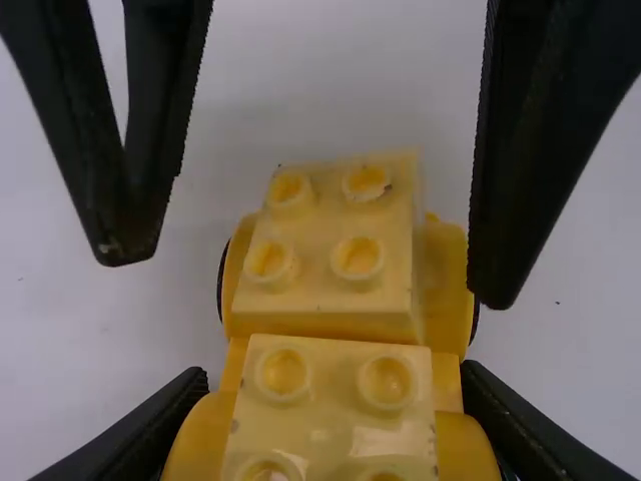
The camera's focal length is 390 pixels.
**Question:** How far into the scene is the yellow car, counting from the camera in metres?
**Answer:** 0.063 metres

